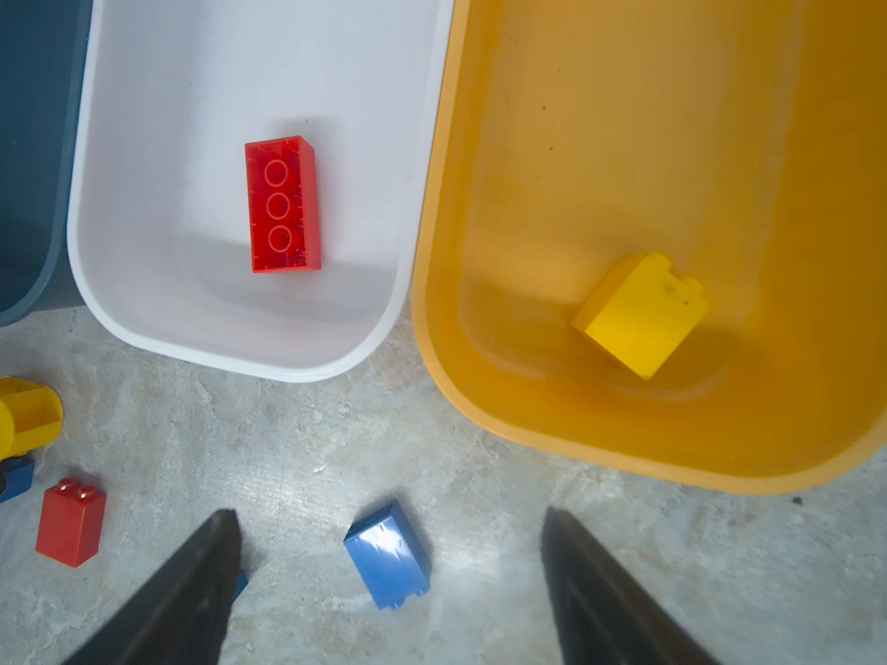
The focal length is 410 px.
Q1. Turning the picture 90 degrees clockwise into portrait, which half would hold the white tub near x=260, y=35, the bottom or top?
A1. top

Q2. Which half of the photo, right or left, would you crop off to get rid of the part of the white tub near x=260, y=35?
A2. left

